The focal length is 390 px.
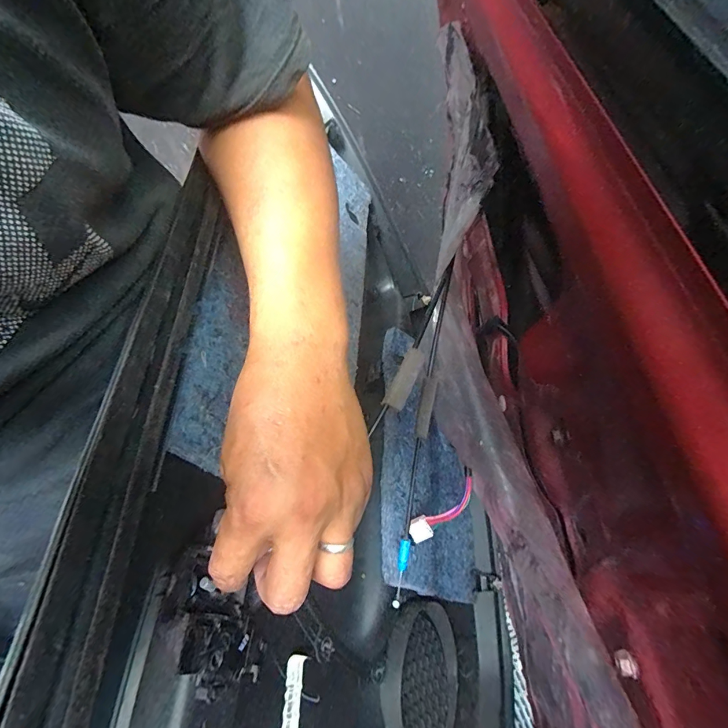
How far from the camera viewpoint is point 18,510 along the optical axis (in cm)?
23.1

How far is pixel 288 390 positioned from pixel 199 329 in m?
0.12

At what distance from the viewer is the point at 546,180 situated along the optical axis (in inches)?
7.50

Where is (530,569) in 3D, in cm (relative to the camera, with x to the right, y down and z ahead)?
(12.2, 15.0, 28.5)

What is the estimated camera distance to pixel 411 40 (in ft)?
2.62

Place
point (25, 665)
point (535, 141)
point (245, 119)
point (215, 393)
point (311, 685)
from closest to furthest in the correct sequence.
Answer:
point (25, 665)
point (535, 141)
point (245, 119)
point (215, 393)
point (311, 685)

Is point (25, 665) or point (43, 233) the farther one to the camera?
point (43, 233)

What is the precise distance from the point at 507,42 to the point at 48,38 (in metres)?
0.22

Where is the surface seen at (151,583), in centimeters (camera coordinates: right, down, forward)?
(-13.0, 13.4, 23.8)

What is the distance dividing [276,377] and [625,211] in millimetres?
173

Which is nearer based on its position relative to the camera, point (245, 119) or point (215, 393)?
point (245, 119)

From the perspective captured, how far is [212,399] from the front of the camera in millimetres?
289

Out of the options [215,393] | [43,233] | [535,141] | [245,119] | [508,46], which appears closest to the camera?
[43,233]

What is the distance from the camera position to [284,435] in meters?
0.20

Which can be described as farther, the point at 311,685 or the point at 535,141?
the point at 311,685

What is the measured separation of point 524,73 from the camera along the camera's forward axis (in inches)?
7.89

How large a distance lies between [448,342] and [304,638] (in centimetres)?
29.0

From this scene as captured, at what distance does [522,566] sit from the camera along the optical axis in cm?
29.2

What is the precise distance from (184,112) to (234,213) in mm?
64

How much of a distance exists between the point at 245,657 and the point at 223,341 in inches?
8.50

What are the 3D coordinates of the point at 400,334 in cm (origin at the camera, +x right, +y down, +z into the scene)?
(5.6, -4.5, 59.1)

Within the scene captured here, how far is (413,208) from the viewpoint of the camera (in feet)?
3.63

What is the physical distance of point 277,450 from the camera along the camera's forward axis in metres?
0.20
